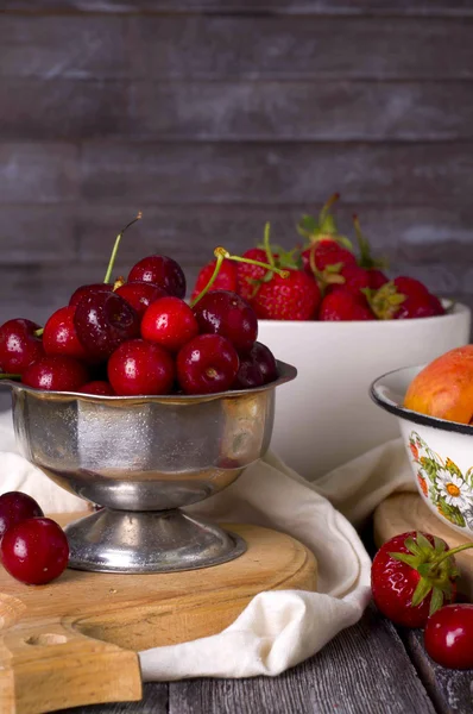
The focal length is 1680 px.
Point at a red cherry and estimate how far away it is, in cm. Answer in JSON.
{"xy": [140, 369], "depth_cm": 59.2}
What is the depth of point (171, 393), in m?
0.607
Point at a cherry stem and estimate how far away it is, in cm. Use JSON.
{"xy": [117, 246], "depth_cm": 63.3}
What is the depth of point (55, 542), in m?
0.602
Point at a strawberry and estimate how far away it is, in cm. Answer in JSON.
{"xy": [323, 242], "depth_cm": 80.5}
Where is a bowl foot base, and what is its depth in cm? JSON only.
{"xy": [149, 542], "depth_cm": 63.3}
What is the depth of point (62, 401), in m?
0.606
